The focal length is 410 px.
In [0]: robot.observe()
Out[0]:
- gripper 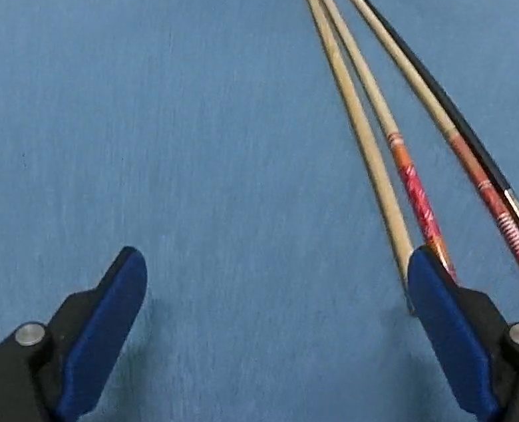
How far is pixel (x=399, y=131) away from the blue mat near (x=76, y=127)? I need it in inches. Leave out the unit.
6.0
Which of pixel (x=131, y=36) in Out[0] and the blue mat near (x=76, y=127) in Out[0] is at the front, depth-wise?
blue mat near (x=76, y=127) in Out[0]
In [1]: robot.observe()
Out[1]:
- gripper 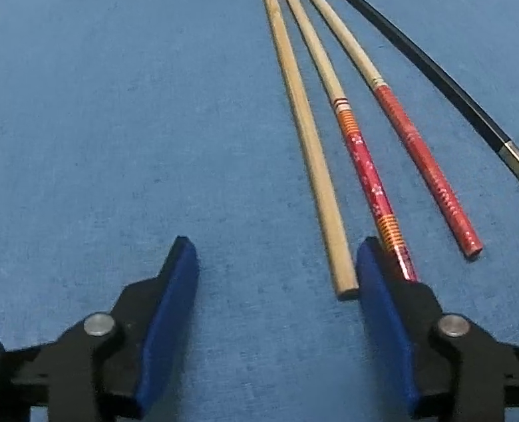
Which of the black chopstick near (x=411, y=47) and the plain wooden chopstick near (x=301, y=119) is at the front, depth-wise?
plain wooden chopstick
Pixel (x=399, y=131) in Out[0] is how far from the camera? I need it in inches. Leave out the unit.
7.0
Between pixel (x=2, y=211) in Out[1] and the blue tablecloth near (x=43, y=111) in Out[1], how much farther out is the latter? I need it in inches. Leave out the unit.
0.9
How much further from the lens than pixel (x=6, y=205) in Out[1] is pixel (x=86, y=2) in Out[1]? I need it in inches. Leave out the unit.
2.6
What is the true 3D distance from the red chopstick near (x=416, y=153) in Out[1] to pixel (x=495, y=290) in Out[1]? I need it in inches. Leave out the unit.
2.3
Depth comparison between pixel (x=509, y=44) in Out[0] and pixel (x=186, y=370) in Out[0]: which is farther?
pixel (x=509, y=44) in Out[0]
